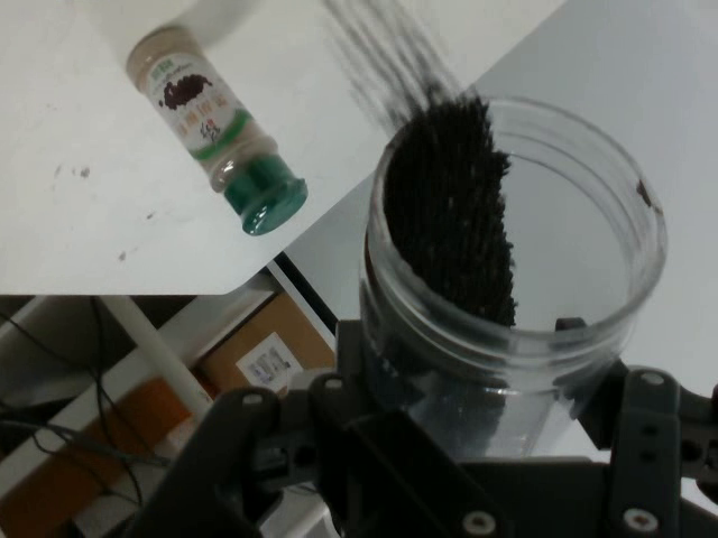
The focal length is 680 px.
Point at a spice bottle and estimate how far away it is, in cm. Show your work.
Pixel: (217, 137)
Endpoints: (146, 36), (286, 221)
Size in the image = √((286 − 146)² + (221 − 36)²) = 232 px
Physical size ≈ 10.8 cm
Distance = focal length × physical size ÷ size in the image = 680 × 10.8 ÷ 232 = 31.7 cm
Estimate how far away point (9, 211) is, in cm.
36.4
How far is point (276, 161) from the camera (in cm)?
31.9
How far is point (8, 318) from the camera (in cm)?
122.0
